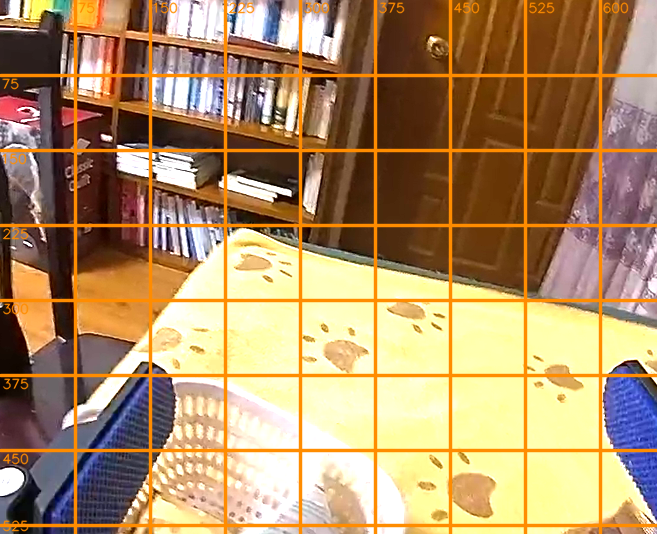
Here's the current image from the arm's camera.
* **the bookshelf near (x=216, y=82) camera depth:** 1.74 metres.
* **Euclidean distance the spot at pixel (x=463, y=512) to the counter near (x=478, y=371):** 0.17 metres.
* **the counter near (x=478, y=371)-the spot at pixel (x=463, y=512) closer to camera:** The spot at pixel (x=463, y=512).
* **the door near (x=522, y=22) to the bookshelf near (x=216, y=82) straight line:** 1.06 metres.
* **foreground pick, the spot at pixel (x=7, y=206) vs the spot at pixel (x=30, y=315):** The spot at pixel (x=7, y=206).
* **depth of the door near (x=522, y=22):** 1.57 metres.
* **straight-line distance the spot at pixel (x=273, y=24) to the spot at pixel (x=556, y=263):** 1.23 metres.
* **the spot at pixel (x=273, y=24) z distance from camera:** 1.61 metres.
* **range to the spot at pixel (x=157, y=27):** 1.70 metres.
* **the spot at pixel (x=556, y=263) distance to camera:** 1.69 metres.
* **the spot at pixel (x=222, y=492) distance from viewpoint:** 0.32 metres.
